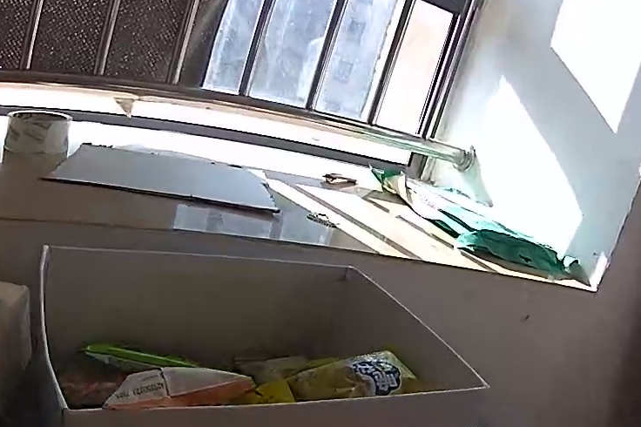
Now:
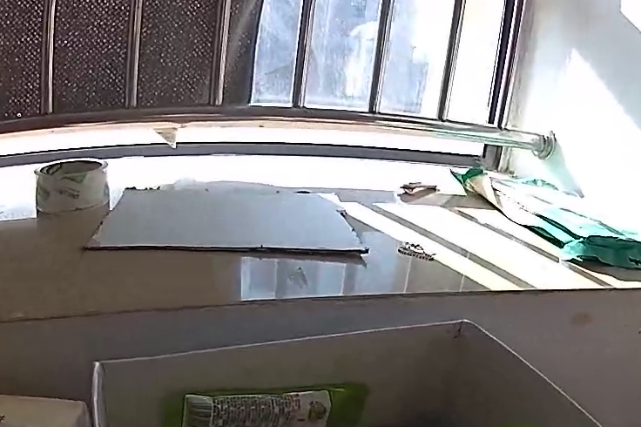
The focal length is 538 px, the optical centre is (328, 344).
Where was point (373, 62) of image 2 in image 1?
[316, 65]
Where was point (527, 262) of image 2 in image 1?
[422, 243]
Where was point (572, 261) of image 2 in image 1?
[465, 249]
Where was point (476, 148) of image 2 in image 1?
[402, 156]
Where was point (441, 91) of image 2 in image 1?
[374, 99]
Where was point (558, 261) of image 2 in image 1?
[452, 248]
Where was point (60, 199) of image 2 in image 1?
[27, 140]
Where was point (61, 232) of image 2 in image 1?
[23, 167]
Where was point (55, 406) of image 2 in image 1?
[4, 286]
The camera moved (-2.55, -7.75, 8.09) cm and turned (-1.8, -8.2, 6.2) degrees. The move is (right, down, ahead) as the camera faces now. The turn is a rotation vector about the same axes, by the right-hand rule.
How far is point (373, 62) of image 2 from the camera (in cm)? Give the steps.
Same point in image 1: (316, 65)
Lens distortion: too large to triangulate
Depth by eye ≈ 76.6 cm
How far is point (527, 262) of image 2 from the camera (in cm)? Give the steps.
Same point in image 1: (422, 243)
Lens distortion: too large to triangulate
Depth by eye ≈ 57.7 cm
